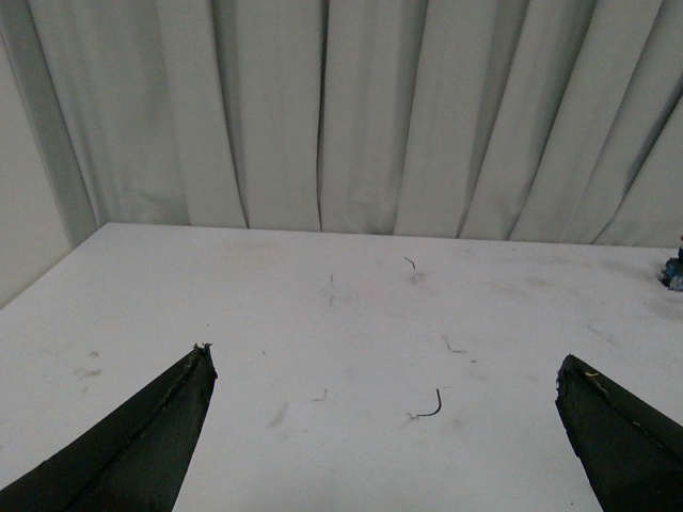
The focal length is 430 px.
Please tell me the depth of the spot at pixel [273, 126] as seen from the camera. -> 591 millimeters
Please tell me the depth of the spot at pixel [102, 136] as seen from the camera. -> 615 millimeters
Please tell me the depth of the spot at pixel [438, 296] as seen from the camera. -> 571 millimeters
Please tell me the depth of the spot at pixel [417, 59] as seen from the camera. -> 547 millimeters
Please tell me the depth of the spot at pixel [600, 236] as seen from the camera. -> 700 millimeters
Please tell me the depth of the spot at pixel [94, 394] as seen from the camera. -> 407 millimeters
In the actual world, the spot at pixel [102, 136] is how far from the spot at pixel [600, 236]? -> 794 millimeters
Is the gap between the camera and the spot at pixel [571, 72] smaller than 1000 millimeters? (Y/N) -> Y
